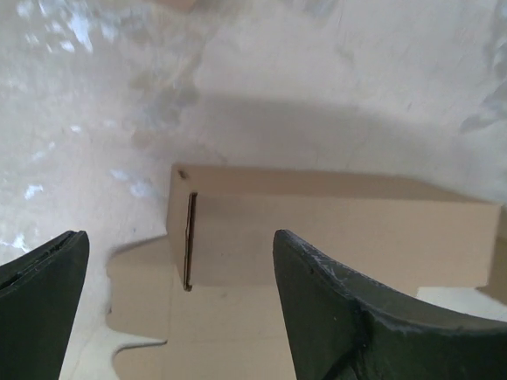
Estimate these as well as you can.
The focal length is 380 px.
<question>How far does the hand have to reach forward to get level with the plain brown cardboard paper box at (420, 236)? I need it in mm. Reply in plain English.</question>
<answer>Measured along the approach axis, the fingertips are short of the plain brown cardboard paper box at (420, 236) by 29mm.</answer>
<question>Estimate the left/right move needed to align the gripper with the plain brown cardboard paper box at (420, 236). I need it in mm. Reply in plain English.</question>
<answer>Relative to the jaws, the side-to-side position of the plain brown cardboard paper box at (420, 236) is 127mm right.</answer>
